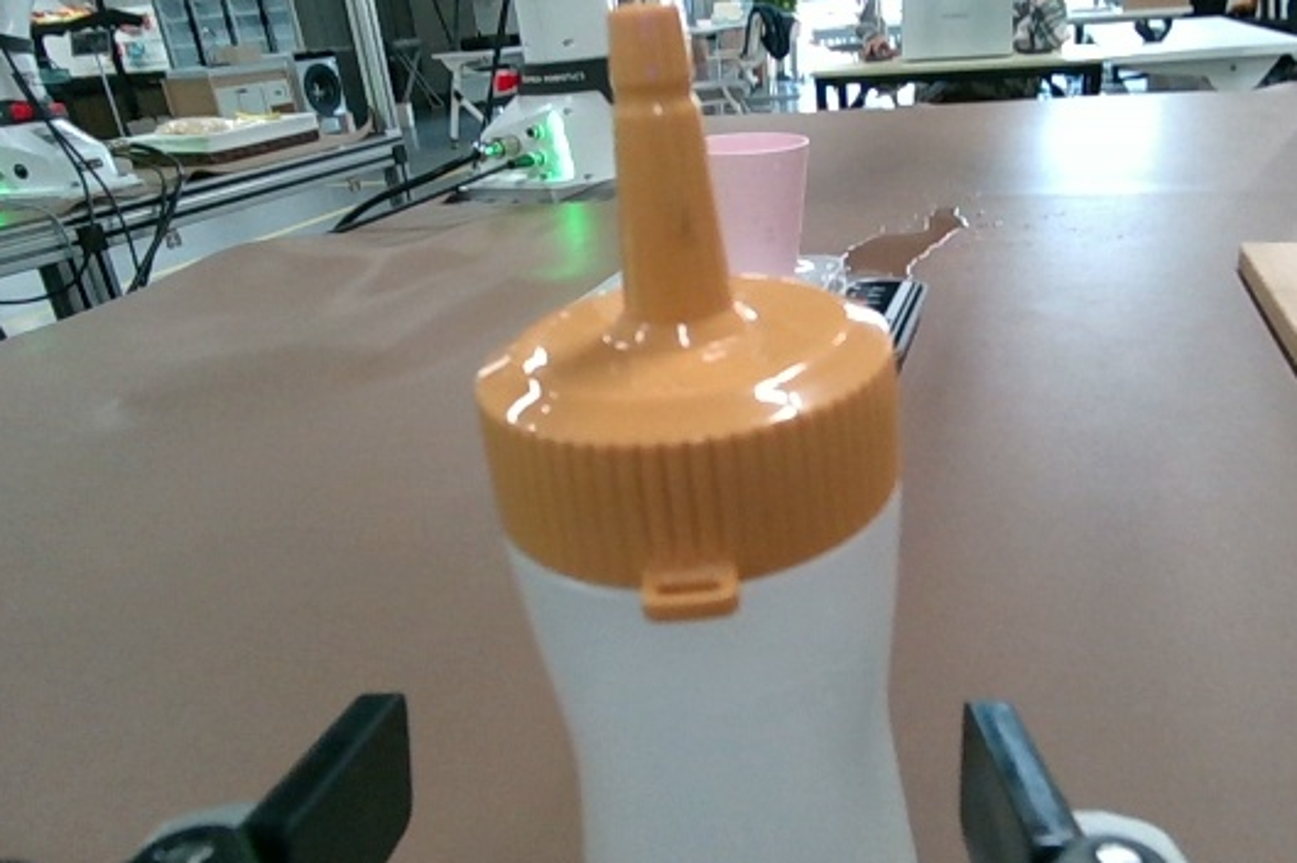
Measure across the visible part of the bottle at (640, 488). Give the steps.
True size ≈ 4.7 cm
Endpoints: (498, 498), (897, 472)
Apparent size = √((897 - 498)² + (498 - 472)²) = 400 px
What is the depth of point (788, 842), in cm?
12.0
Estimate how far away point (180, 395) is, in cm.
57.7
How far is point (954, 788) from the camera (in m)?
0.251
